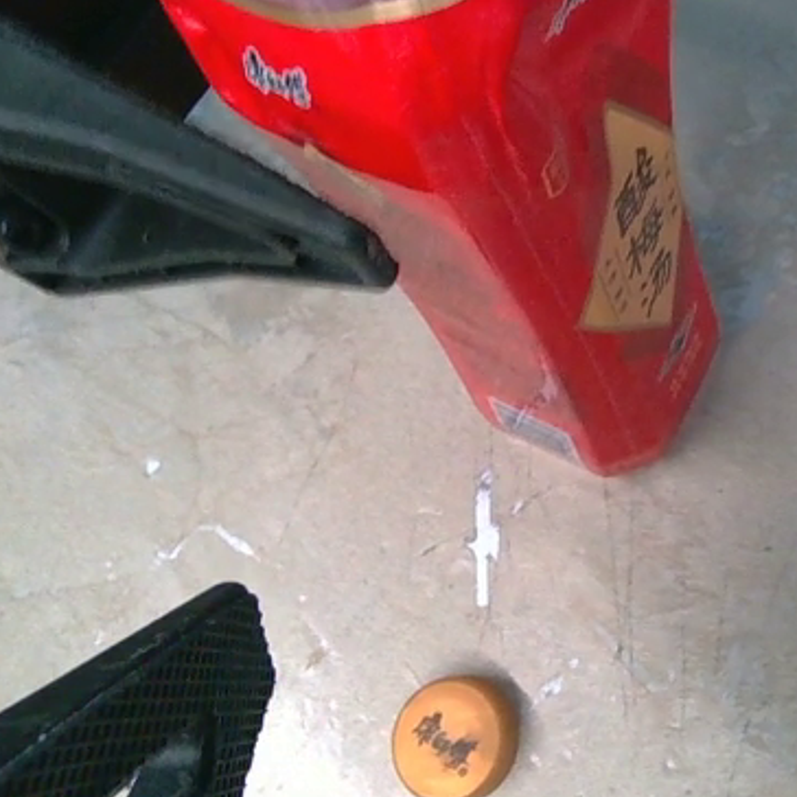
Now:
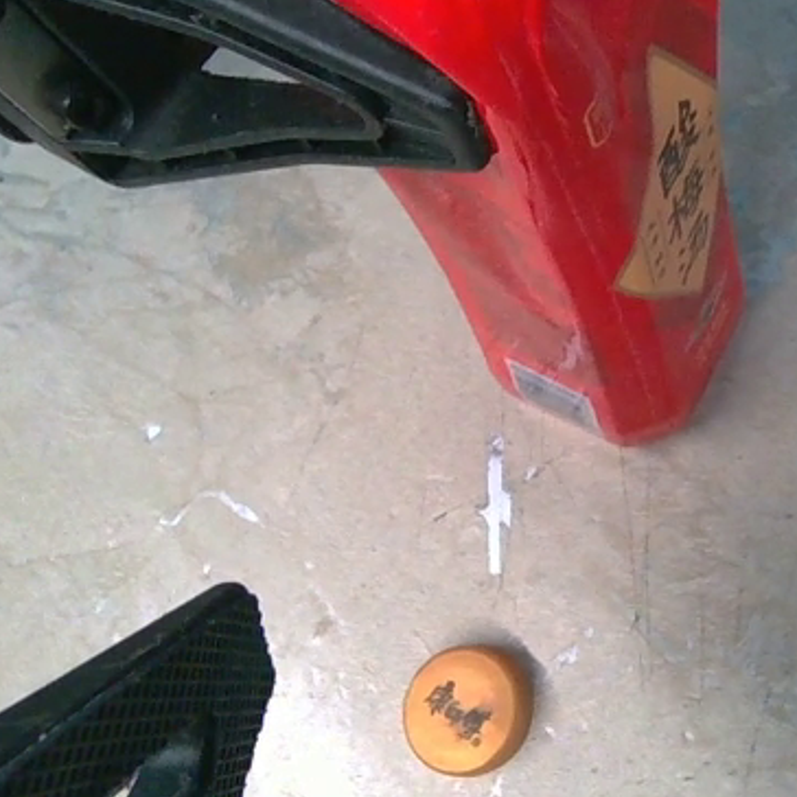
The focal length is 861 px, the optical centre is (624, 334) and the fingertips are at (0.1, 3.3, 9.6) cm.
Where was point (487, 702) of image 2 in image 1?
[474, 732]
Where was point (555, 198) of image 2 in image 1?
[516, 245]
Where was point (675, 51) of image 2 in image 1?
[630, 104]
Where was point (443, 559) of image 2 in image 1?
[432, 591]
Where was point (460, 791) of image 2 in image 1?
out of view
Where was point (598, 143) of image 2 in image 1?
[556, 193]
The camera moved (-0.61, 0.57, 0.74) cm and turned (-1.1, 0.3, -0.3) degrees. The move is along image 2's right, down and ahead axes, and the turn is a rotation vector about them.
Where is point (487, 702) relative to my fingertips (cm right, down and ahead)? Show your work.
Match in image 1: (474, 732)
Lens distortion: small, but there's too little parallax to triangulate reliably
Depth ~ 20.5 cm
Right of the camera = (x - centre x) * depth / focal length = (487 - 624) * 20.5 / 861 = -3.3 cm
Down from the camera = (y - centre y) * depth / focal length = (702 - 334) * 20.5 / 861 = 8.8 cm
Offset = (right, down, depth) - fingertips = (-3.3, 8.8, 20.5) - (0.1, 3.3, 9.6) = (-3.4, 5.5, 10.9) cm
Between the fingers? no
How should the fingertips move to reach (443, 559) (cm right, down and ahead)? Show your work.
Match in image 1: (432, 591)
Lens distortion: small
Without the rotation = (432, 591) rotated by (1.1, -0.3, 0.3) degrees = (427, 572)
Disparity in x = 427 - 443 = -16 px
Pixels from centre = 427 - 624 = -197 px
Depth = (focal length * move right - pixels from centre * move ahead) / disparity = (861 * (-0.61) - (-197) * 0.74) / (-16) = (-525.21 - (-145.78)) / (-16) = -379.43 / (-16) = 23.7 cm
Right of the camera = (x - centre x) * depth / focal length = (443 - 624) * 23.7 / 861 = -5.0 cm
Down from the camera = (y - centre y) * depth / focal length = (559 - 334) * 23.7 / 861 = 6.2 cm
Offset = (right, down, depth) - fingertips = (-5.0, 6.2, 23.7) - (0.1, 3.3, 9.6) = (-5.1, 2.9, 14.1) cm
Between the fingers? no
